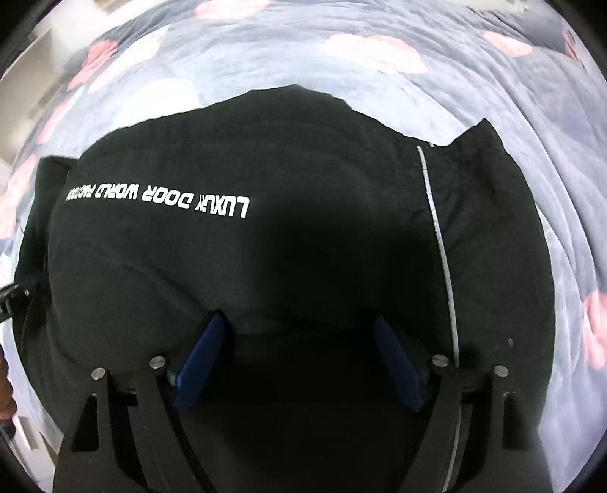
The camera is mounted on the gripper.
> What's the distance from my viewpoint to the point at (466, 201)? Roughly is fine. Use a full sentence.
From where the picture was taken, the point at (466, 201) is about 13 cm away.
> What distance is the point at (274, 143) from the camera at? Roughly is fine. Use a full sentence.
Along the camera's viewing axis, the point at (274, 143) is 14 cm out.
> At what distance from the camera does the point at (398, 264) appear? Roughly is fine. Use a full sentence.
By my estimate, the point at (398, 264) is 12 cm from the camera.
